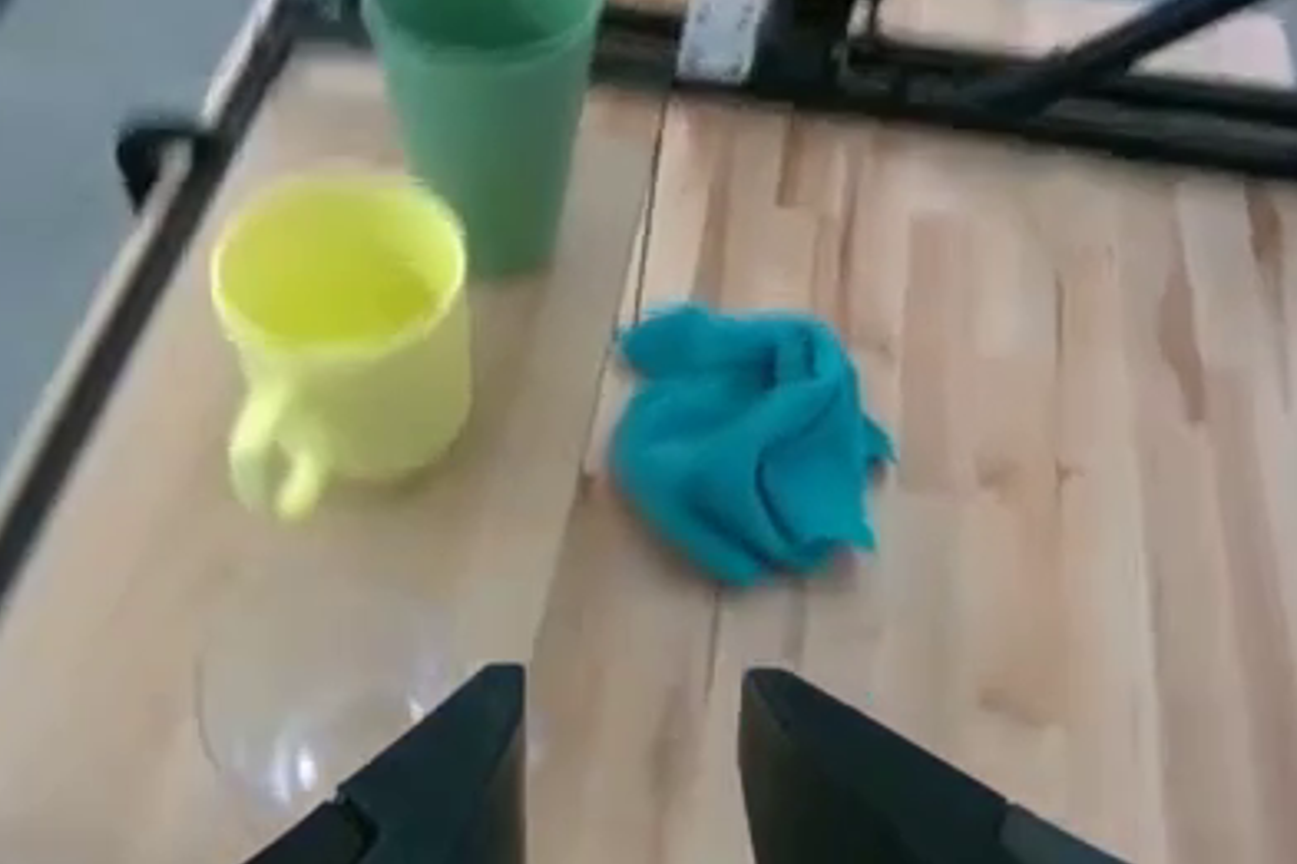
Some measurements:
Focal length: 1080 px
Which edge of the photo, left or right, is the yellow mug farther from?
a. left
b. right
b
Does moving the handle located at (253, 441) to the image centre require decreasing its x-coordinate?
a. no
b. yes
a
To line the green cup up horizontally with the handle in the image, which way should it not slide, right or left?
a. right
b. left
a
